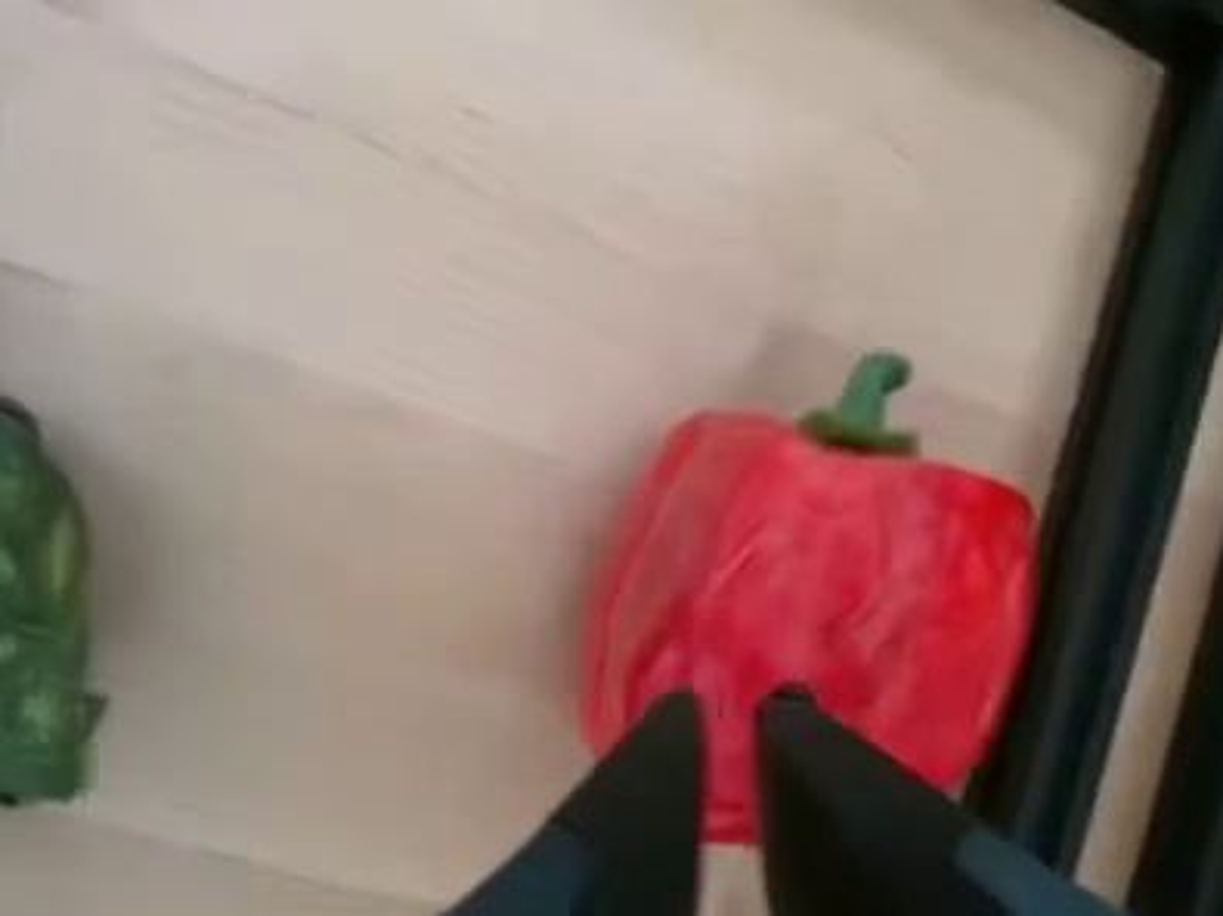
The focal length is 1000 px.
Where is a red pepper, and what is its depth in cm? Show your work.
Location: (825, 558)
Edge pixels: (587, 656), (1031, 540)
Size in the image = √((1031 − 587)² + (656 − 540)²) = 459 px
Real size ≈ 8.3 cm
Distance = focal length × real size / size in the image = 1000 × 8.3 / 459 = 18.1 cm
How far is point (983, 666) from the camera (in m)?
0.17
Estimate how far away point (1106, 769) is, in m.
0.24
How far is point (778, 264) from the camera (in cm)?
22.4
